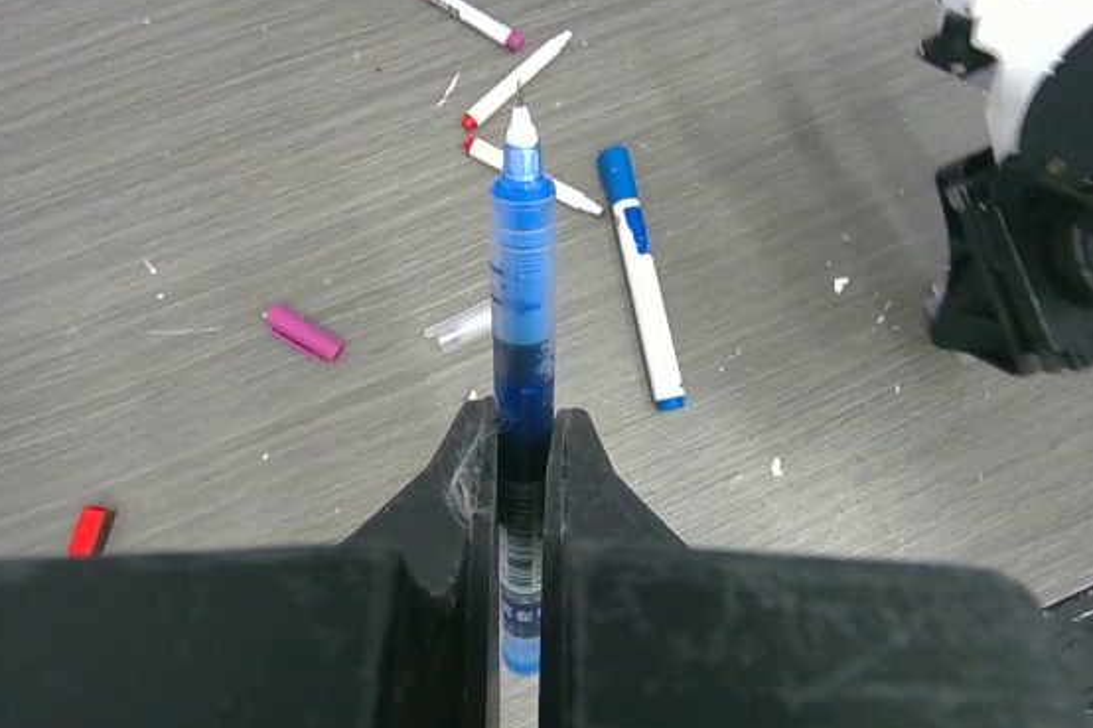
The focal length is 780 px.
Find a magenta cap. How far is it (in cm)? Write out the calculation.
Location: (285, 322)
Edge pixels: (267, 313), (337, 356)
Span in the image = sqrt((337 - 267)**2 + (356 - 313)**2) = 82 px
Actual span ~ 4.3 cm
Depth = focal length * actual span / span in the image = 780 * 4.3 / 82 = 40.9 cm
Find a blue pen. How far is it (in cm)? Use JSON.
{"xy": [521, 194], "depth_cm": 10.3}
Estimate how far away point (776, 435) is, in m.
0.401
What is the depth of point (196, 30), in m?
0.434
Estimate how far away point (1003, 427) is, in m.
0.407
